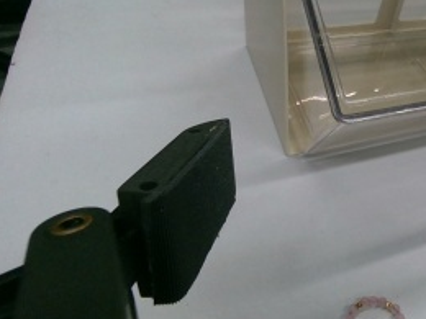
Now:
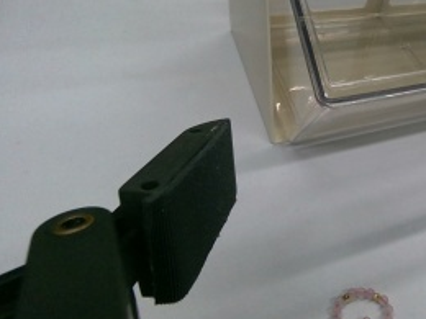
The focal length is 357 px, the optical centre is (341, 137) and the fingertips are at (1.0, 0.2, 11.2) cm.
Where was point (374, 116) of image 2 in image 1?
[385, 130]
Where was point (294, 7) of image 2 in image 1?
[310, 23]
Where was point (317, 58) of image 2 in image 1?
[333, 75]
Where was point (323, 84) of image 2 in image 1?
[339, 100]
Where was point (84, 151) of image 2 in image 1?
[108, 162]
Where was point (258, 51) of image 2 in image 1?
[273, 66]
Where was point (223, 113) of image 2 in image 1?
[239, 126]
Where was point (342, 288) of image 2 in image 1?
[355, 296]
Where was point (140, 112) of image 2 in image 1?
[159, 124]
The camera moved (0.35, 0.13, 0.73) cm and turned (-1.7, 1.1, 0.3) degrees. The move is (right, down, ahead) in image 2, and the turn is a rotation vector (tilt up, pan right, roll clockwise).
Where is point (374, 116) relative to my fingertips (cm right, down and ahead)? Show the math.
In image 1: (385, 130)
Lens distortion: small
With the camera's turn undone = (385, 130) rotated by (1.7, -1.1, -0.3) degrees = (378, 119)
Disparity in x = 378 - 374 = 4 px, too small to triangulate
Depth ≈ 23.4 cm
Right of the camera = (x - centre x) × depth / focal length = (374 - 341) × 23.4 / 357 = 2.2 cm
Down from the camera = (y - centre y) × depth / focal length = (116 - 137) × 23.4 / 357 = -1.4 cm
Offset = (right, down, depth) - fingertips = (2.2, -1.4, 23.4) - (1.0, 0.2, 11.2) = (1.2, -1.6, 12.2) cm
Would the fingertips close on that exact spot? no
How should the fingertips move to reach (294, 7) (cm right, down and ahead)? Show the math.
In image 1: (310, 23)
Lens distortion: small
With the camera's turn undone = (310, 23) rotated by (1.7, -1.1, -0.3) degrees = (302, 11)
Disparity in x = 302 - 294 = 8 px, too small to triangulate
Depth ≈ 14.8 cm
Right of the camera = (x - centre x) × depth / focal length = (294 - 341) × 14.8 / 357 = -1.9 cm
Down from the camera = (y - centre y) × depth / focal length = (7 - 137) × 14.8 / 357 = -5.4 cm
Offset = (right, down, depth) - fingertips = (-1.9, -5.4, 14.8) - (1.0, 0.2, 11.2) = (-2.9, -5.6, 3.6) cm
Would the fingertips close on that exact spot? no
